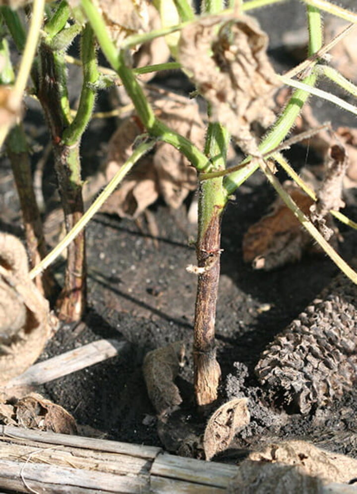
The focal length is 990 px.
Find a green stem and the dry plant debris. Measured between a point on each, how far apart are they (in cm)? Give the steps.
Green stem: pixel (93, 207), depth ≈ 31.1 cm
Dry plant debris: pixel (230, 72), depth ≈ 28.4 cm
Gap across the image ≈ 5.6 cm
Depth gap = 31.1 - 28.4 = 2.7 cm
Distance = sqrt(gap across the image^2 + depth gap^2) = sqrt(5.6^2 + 2.7^2) = 6.2 cm
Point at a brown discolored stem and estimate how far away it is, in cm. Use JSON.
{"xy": [77, 247], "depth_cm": 39.5}
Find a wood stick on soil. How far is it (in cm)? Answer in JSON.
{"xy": [69, 362], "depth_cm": 39.8}
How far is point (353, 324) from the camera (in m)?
0.370
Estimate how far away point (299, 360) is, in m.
0.363
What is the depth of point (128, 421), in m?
0.380
